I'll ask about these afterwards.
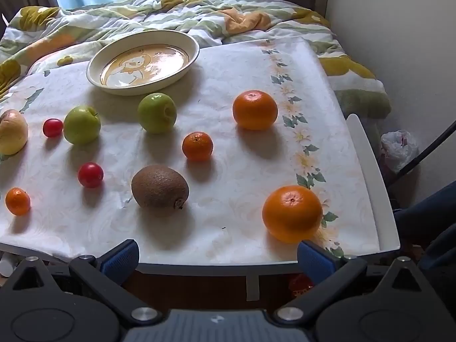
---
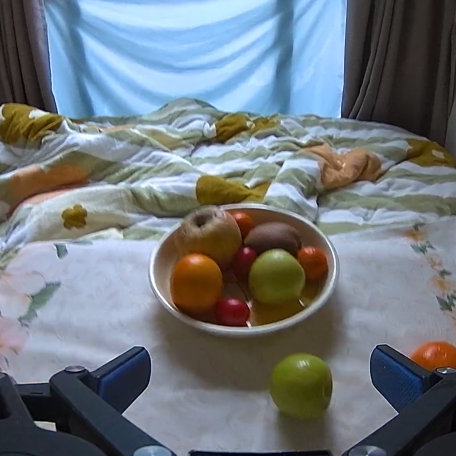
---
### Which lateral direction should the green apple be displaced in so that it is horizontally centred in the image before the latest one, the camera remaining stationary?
right

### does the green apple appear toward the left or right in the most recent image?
right

